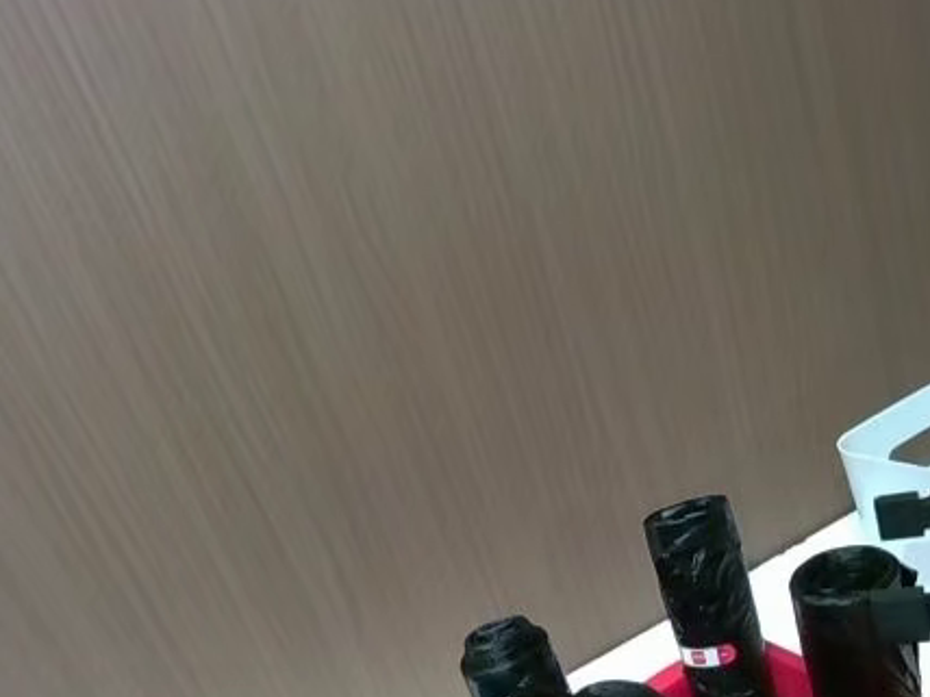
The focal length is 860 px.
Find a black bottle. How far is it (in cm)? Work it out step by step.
Position in the image: (692, 537)
Edge pixels: (684, 663), (761, 642)
Size in the image = √((761 - 684)² + (663 - 642)²) = 80 px
Actual size ≈ 4.2 cm
Distance = focal length × actual size / size in the image = 860 × 4.2 / 80 = 45.1 cm
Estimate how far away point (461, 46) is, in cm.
52.1
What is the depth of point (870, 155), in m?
0.670
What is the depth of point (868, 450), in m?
0.606
